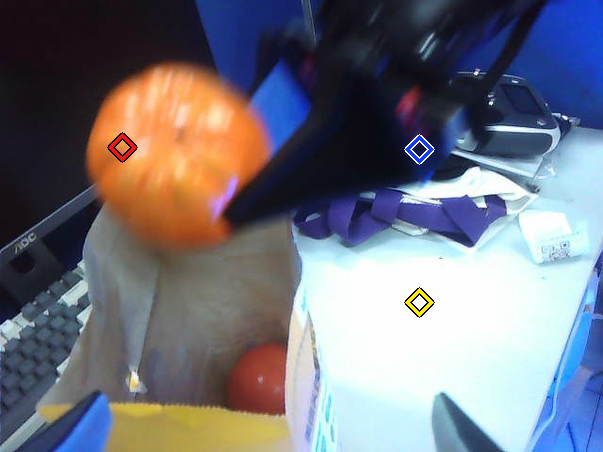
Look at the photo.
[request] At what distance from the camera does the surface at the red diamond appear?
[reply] 16.4 centimetres
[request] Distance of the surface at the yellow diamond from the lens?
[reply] 50.2 centimetres
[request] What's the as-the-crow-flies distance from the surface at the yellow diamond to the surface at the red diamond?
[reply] 41.1 centimetres
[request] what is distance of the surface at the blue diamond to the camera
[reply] 15.8 centimetres
